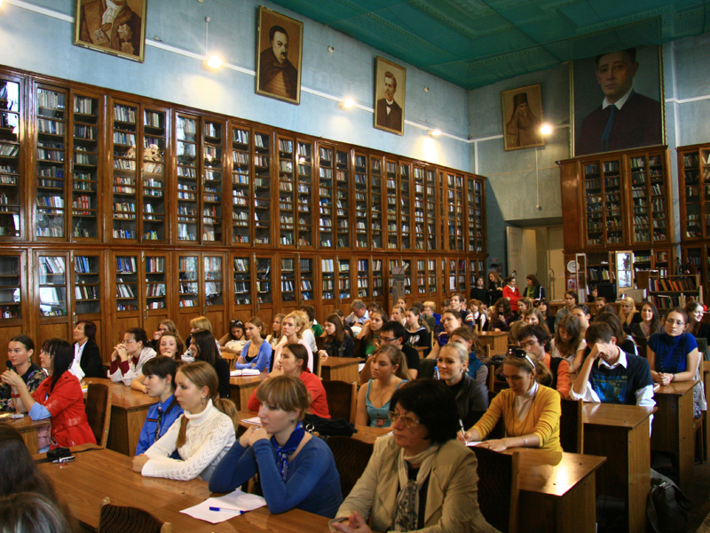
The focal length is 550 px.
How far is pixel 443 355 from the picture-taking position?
3412 mm

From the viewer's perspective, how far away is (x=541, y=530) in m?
2.43

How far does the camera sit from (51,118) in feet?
24.8

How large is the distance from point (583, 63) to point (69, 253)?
12.9 metres

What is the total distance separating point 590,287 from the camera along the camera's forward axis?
14.1 metres

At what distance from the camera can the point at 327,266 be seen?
11.4m

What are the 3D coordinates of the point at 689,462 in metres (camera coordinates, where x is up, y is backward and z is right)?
(-1.47, -4.14, 2.51)

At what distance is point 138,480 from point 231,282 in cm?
717

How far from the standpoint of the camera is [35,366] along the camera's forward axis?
15.7 ft

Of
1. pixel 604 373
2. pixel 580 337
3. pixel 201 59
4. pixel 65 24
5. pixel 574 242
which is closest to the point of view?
pixel 604 373

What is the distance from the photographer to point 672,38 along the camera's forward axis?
43.0 feet

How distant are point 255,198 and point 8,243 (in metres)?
4.05

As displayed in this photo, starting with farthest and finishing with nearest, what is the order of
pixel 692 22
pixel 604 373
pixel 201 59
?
1. pixel 692 22
2. pixel 201 59
3. pixel 604 373

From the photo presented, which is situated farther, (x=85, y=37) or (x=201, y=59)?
(x=201, y=59)

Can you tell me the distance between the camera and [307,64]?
11406mm

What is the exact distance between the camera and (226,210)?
9.55 metres

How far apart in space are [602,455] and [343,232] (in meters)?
8.91

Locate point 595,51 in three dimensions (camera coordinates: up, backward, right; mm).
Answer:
(5281, -13586, 5915)

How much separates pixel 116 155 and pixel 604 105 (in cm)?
1175

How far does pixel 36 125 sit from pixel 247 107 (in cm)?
380

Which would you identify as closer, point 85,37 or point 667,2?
point 85,37

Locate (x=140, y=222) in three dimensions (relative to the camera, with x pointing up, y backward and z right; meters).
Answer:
(0.67, -8.39, -3.26)

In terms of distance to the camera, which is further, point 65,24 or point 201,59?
point 201,59
